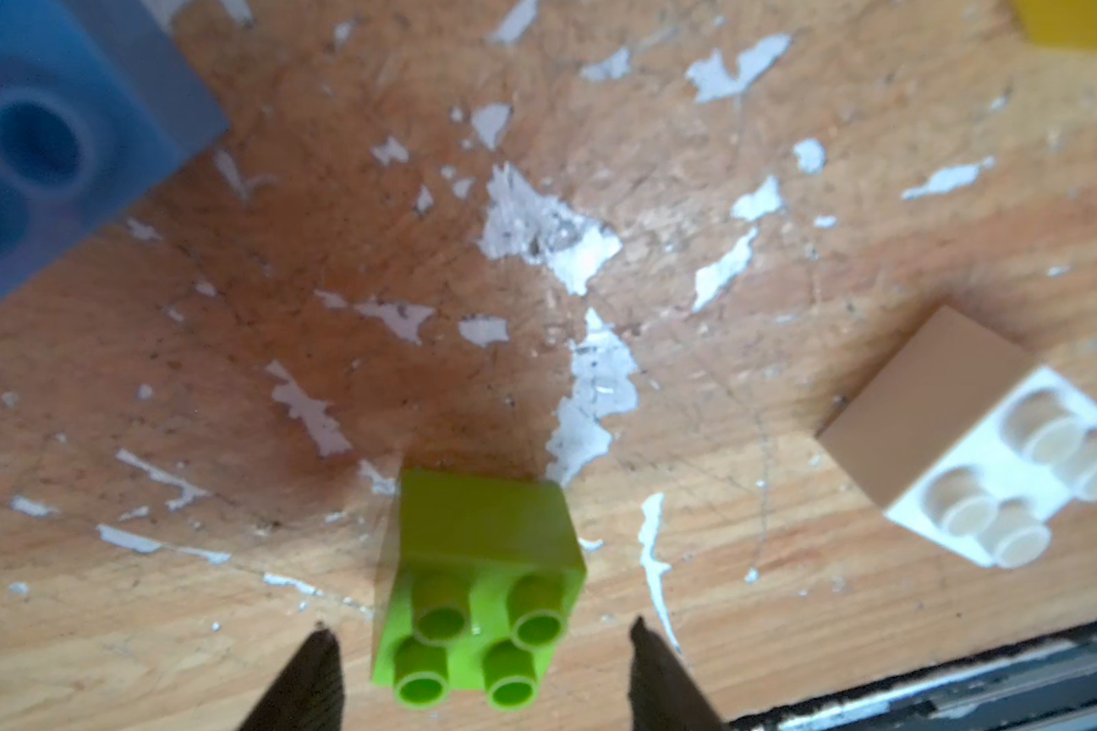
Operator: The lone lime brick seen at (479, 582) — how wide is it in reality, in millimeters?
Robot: Looks like 30 millimeters.
